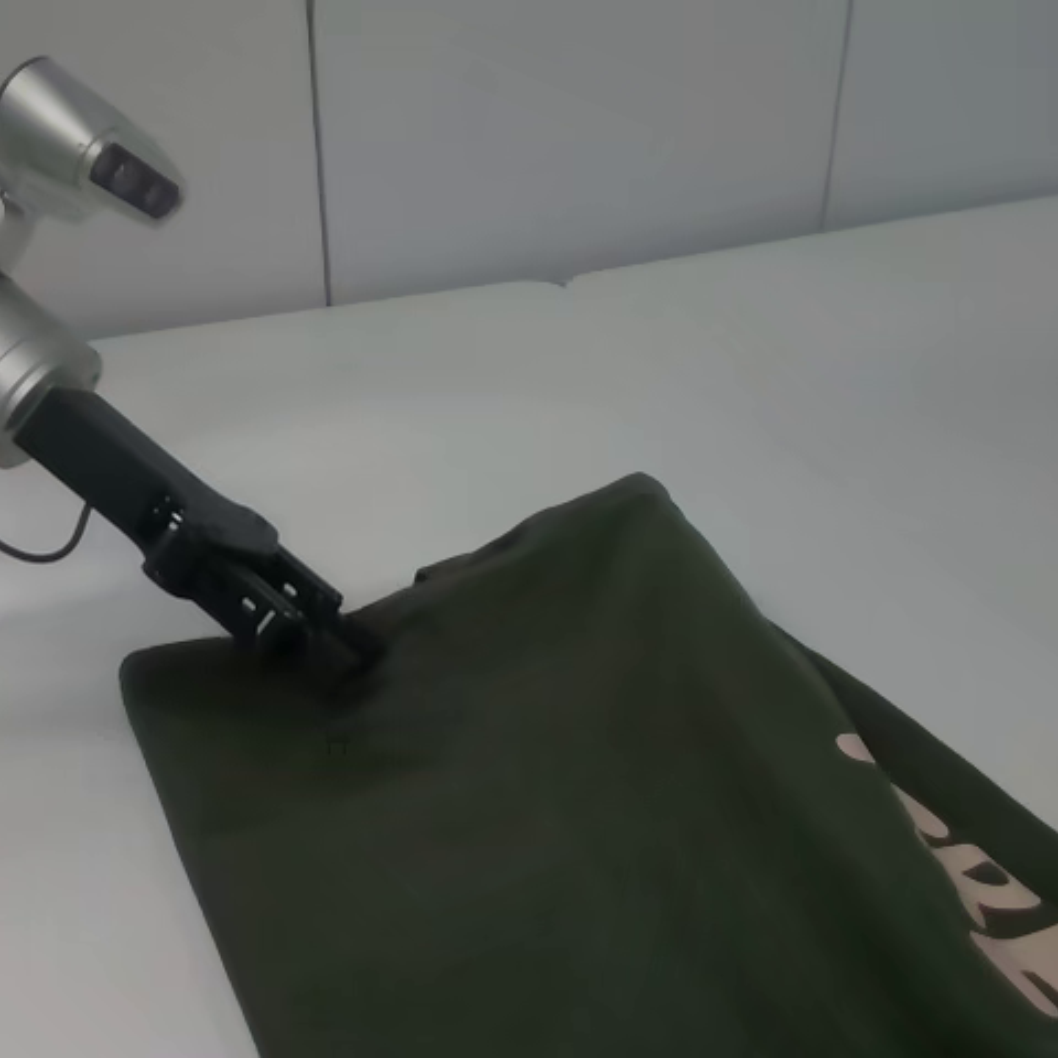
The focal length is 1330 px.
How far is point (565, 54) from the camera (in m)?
0.878
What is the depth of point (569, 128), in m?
0.906
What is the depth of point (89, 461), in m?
0.498
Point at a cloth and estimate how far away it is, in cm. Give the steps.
Pixel: (600, 825)
Endpoints: (150, 767), (970, 767)
Size in the image = 970 - 150 = 820 px
Actual size ≈ 29.3 cm
Depth = focal length * actual size / size in the image = 1330 * 29.3 / 820 = 47.5 cm
